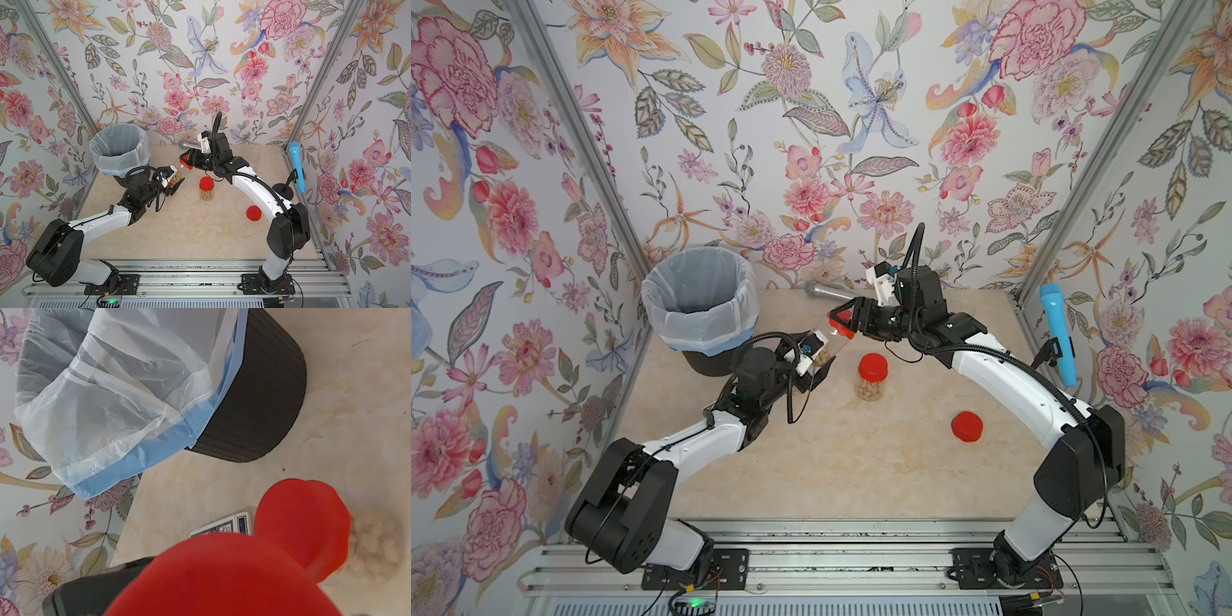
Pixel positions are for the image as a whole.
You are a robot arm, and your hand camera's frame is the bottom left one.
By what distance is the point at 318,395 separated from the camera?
0.447 metres

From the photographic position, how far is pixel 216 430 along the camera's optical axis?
16.19 inches

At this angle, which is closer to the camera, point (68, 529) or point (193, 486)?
point (193, 486)

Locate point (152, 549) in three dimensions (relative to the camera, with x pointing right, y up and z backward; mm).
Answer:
(-84, -129, -626)

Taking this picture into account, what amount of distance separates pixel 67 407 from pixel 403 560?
1.033 ft

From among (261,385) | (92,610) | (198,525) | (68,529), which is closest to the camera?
(92,610)

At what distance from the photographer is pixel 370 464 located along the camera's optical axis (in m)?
0.378

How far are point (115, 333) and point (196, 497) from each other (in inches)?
13.11

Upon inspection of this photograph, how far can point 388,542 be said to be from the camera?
0.327 metres

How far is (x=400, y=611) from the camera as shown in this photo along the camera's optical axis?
32.9 cm

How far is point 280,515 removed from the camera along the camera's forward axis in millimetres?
287

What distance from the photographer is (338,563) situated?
26.8 cm

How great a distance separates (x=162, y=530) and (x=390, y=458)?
37.3 centimetres

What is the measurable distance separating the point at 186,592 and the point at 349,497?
1.122ft

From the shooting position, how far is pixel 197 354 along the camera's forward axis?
0.303 m

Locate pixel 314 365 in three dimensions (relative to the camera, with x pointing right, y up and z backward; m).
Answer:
(0.136, 0.115, -0.461)

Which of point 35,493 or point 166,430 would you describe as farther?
point 35,493
